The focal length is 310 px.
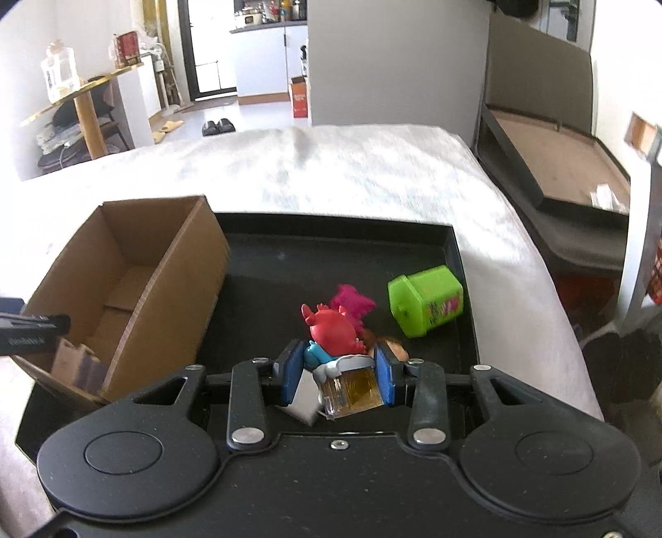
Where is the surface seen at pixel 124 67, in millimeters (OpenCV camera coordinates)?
(-767, -734, 709)

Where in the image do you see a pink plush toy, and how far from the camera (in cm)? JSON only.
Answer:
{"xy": [352, 302], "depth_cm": 25.4}

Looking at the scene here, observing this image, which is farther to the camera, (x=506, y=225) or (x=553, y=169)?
(x=553, y=169)

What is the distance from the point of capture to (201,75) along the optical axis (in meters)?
2.507

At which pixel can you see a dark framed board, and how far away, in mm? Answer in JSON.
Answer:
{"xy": [550, 166], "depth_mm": 502}

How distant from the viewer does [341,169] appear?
48.8 cm

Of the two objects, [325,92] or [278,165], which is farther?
[325,92]

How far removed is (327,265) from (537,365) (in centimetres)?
23.2

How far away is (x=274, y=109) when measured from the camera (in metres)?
2.195

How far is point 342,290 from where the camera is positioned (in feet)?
0.869

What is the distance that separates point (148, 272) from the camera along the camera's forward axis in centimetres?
30.1

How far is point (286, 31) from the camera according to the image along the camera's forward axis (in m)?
1.917

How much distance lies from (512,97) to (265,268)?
716mm

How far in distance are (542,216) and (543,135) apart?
0.327m

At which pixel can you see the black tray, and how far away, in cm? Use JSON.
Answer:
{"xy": [331, 236], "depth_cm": 34.4}

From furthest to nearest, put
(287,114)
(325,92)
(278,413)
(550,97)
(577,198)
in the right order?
(287,114), (325,92), (550,97), (577,198), (278,413)

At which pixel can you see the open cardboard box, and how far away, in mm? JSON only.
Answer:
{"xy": [137, 269], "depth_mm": 305}

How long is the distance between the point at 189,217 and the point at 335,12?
1.418 m

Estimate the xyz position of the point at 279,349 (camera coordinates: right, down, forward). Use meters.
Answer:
(-0.050, 0.066, 0.253)

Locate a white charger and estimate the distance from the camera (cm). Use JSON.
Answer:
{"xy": [304, 399], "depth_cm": 20.6}

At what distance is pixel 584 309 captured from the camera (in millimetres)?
487

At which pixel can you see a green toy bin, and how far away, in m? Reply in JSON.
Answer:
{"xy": [426, 300], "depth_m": 0.231}

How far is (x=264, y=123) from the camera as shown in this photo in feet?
6.444
